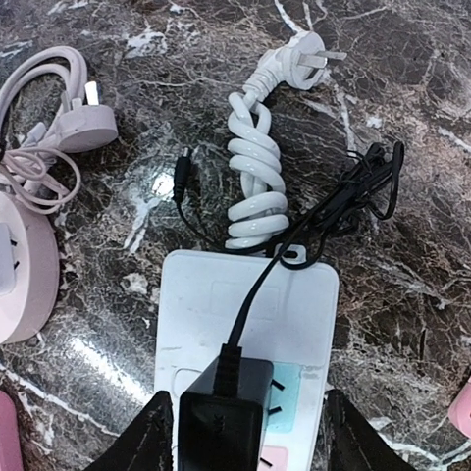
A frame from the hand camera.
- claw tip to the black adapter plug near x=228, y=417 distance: 0.7 centimeters
